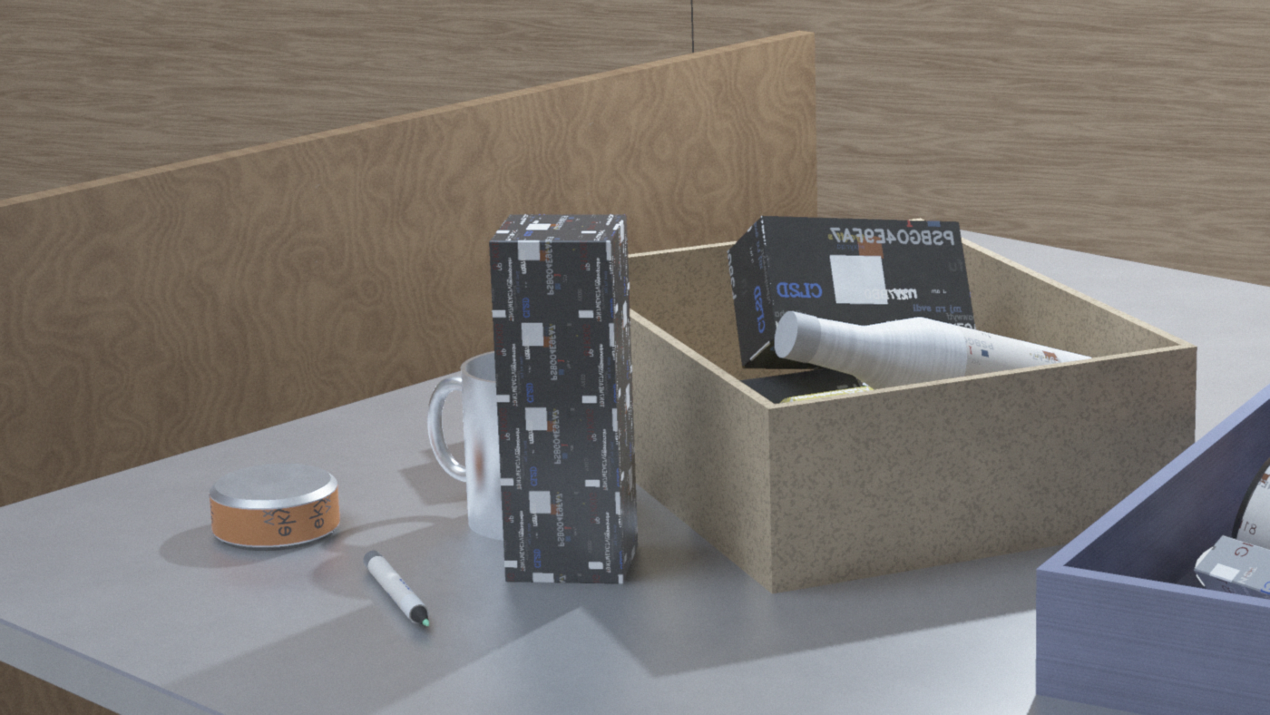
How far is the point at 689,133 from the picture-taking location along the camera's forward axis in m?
2.656

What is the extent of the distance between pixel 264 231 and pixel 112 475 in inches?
13.54

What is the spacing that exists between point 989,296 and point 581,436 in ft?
1.448

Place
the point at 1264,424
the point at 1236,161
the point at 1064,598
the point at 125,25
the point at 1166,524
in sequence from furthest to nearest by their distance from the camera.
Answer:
the point at 125,25 > the point at 1236,161 > the point at 1264,424 > the point at 1166,524 > the point at 1064,598

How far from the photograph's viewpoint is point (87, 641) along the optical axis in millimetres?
1735

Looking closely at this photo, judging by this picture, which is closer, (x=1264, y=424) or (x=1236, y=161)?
(x=1264, y=424)

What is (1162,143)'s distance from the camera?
4393 mm

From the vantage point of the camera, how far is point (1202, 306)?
238.1 cm

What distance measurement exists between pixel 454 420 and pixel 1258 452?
607 millimetres

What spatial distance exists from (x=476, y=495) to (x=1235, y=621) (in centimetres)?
55.7

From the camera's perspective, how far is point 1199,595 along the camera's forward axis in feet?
5.061

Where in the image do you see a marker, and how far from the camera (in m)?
(396, 588), 1.773 m

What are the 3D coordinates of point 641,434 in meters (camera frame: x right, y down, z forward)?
(0.005, 0.053, 1.964)

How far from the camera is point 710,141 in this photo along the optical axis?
8.785 ft

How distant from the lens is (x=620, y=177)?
8.533ft

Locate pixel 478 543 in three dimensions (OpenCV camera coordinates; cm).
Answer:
(-10.3, 12.2, 188.0)

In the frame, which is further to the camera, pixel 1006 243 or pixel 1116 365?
pixel 1006 243

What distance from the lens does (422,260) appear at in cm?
244.9
